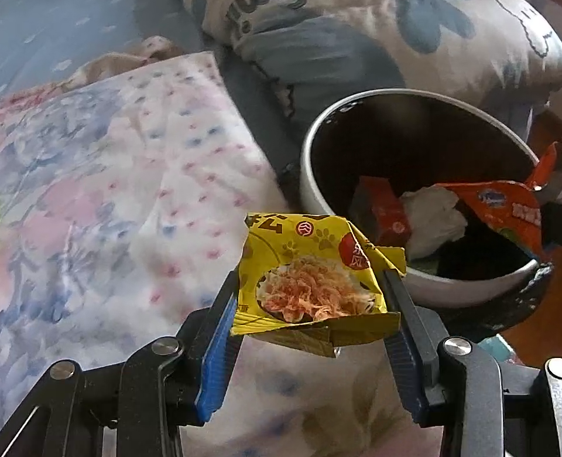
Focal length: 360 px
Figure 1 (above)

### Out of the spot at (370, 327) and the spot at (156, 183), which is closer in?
The spot at (370, 327).

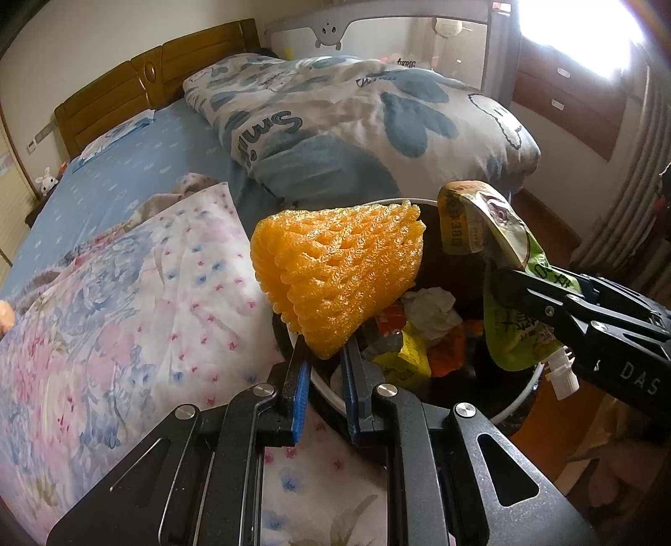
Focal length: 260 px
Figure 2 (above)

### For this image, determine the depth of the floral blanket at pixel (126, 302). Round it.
21 cm.

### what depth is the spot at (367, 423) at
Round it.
7 cm.

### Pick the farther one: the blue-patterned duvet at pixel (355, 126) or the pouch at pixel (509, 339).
The blue-patterned duvet.

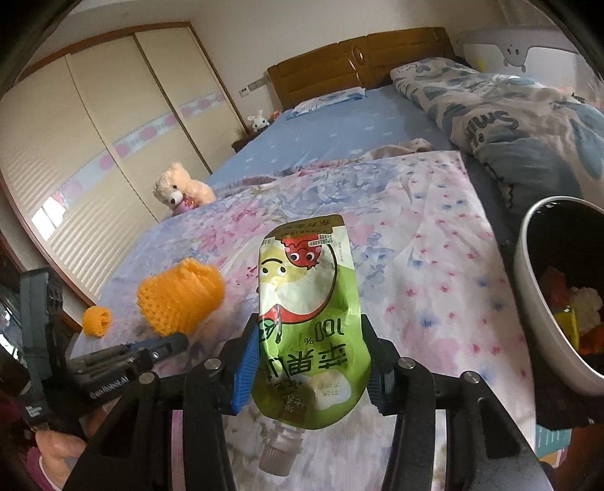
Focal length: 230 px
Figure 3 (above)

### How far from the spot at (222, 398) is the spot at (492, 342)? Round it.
16 cm.

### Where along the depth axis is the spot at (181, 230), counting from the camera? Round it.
49 cm.

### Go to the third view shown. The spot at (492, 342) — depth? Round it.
11 cm.

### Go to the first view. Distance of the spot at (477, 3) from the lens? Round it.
40 cm.

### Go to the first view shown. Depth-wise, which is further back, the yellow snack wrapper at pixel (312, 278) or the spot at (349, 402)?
The spot at (349, 402).

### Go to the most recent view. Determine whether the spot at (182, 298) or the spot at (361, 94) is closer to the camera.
The spot at (182, 298).

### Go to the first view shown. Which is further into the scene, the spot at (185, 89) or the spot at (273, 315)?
The spot at (185, 89).

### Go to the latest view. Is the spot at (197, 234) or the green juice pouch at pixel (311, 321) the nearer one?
The green juice pouch at pixel (311, 321).

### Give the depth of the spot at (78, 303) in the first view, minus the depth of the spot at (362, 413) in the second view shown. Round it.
12 cm.

